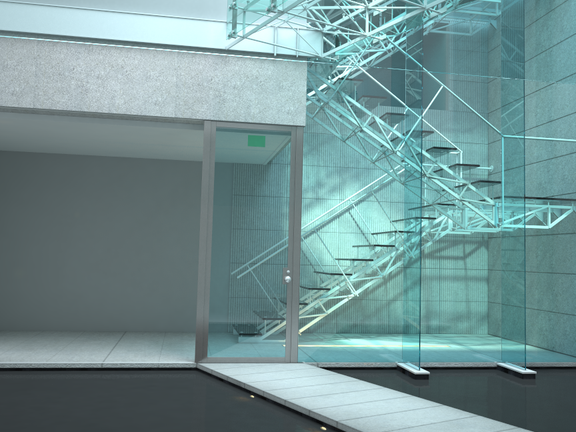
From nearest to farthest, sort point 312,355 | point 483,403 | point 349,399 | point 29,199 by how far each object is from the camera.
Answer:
point 349,399 → point 483,403 → point 312,355 → point 29,199

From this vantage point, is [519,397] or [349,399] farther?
[519,397]

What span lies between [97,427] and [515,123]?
165 inches

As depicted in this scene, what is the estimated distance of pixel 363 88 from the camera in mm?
5318

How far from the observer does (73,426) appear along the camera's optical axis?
3.23 m

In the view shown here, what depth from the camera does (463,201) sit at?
541 centimetres

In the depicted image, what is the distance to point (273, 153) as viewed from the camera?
5.14 meters

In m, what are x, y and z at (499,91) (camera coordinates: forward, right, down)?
(5.55, 1.98, -1.17)

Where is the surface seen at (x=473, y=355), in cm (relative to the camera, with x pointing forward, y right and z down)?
(534, 166, 125)

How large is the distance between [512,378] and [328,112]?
2749 mm

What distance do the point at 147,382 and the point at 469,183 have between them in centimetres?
328

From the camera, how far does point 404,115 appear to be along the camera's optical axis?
5371 millimetres

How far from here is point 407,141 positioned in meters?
5.30

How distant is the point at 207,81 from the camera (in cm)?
505

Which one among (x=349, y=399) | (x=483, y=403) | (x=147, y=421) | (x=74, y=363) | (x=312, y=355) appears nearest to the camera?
(x=147, y=421)

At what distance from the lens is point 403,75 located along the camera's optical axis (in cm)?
539

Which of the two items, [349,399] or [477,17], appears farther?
[349,399]

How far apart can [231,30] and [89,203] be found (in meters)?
5.20

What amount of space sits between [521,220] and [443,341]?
1.26 m

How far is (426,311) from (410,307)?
290mm

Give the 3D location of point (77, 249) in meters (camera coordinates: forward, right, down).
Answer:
(6.69, -2.40, 0.38)

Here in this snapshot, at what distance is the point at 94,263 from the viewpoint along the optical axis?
6717 millimetres

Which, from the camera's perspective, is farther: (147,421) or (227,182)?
(227,182)
